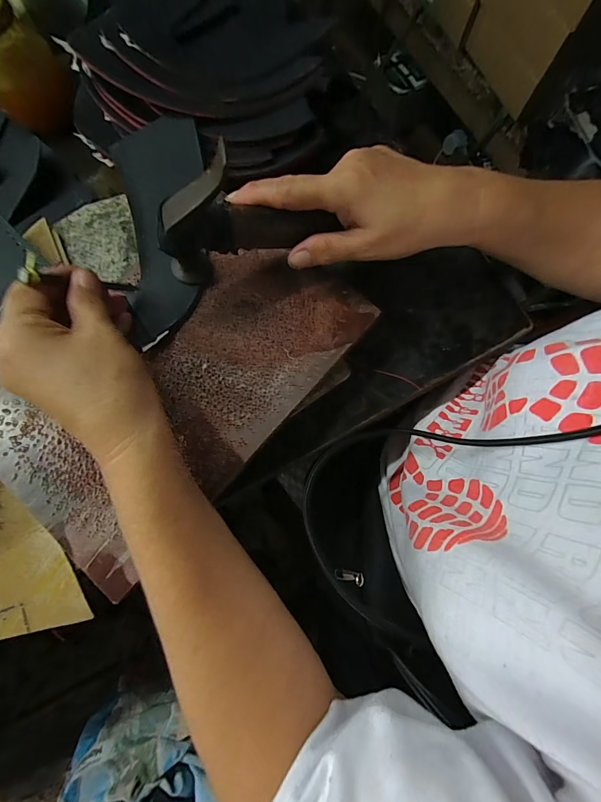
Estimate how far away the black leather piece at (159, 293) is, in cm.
29.1
